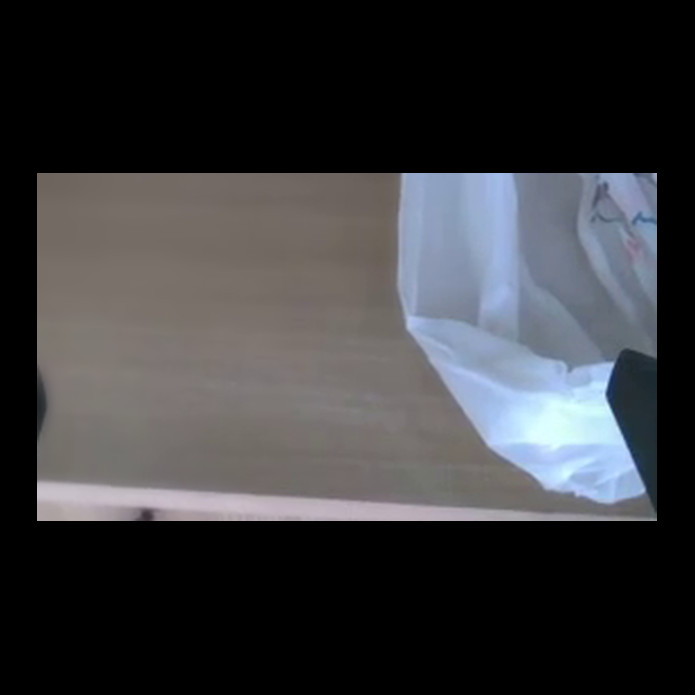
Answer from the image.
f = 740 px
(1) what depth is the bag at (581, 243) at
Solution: 568 mm
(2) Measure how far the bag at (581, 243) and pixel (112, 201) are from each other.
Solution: 355 mm
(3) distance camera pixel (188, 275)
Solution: 554 mm
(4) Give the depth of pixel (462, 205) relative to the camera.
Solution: 544 mm
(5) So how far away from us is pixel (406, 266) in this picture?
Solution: 506 mm
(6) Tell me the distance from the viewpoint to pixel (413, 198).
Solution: 531 mm
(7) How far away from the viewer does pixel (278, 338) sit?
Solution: 525 mm
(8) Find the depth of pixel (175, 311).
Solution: 532 mm
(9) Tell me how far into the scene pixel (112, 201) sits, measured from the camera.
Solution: 596 mm
